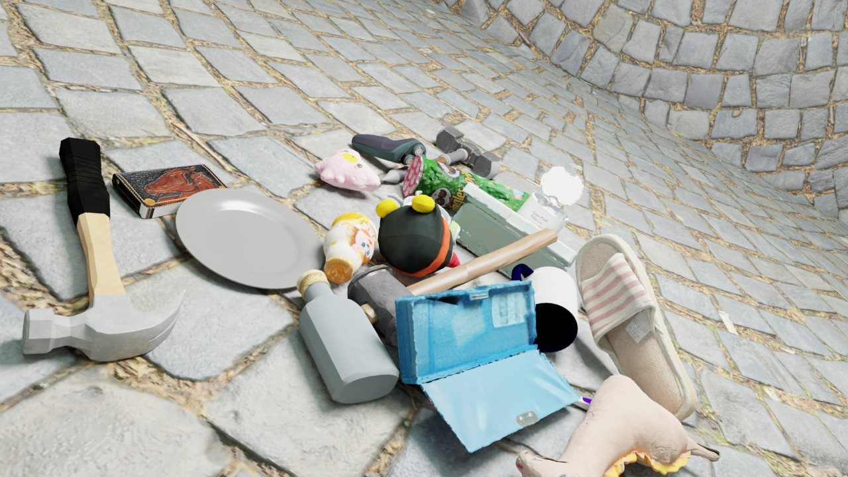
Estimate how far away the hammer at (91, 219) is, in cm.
62.2
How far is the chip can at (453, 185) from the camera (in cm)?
104.1
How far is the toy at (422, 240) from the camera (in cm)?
82.2
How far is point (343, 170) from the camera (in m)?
0.925
